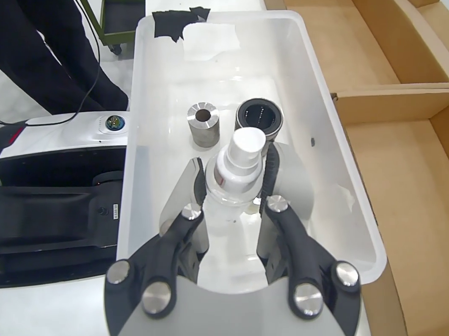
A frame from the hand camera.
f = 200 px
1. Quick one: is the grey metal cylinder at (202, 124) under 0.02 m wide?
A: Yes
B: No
B
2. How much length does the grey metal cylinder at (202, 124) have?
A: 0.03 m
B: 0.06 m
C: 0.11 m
B
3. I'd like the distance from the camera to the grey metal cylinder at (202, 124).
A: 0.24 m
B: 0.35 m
A
